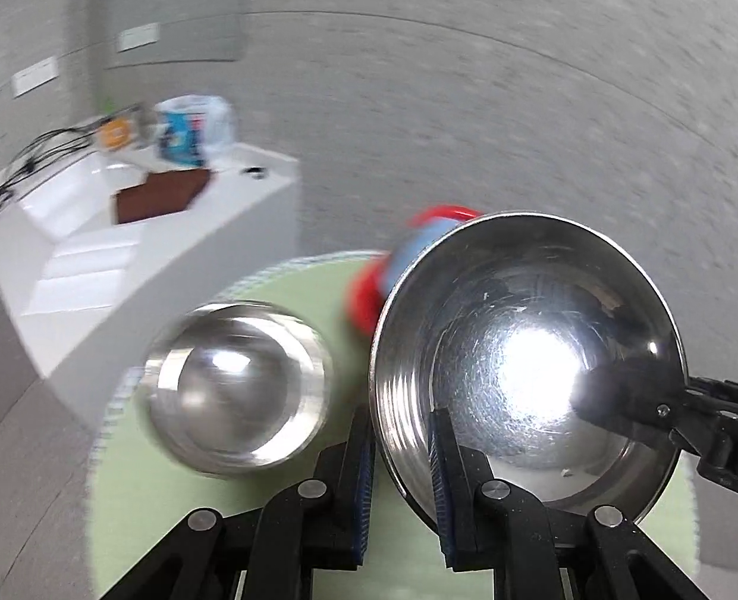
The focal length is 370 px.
Euclidean distance the white cabinet at (119, 259) to point (185, 491) = 54.2 cm
measured depth of point (249, 103) = 77.0 cm
camera-nearest of point (226, 489) and the white cabinet at (119, 259) = point (226, 489)
farther-by point (526, 173) vs point (426, 559) = 36.9 cm
depth reading for point (208, 491) = 28.0 cm
measured depth of point (185, 491) = 27.6 cm
point (685, 218) z distance from camera = 44.4 cm
point (226, 489)–point (426, 559) distance = 18.6 cm
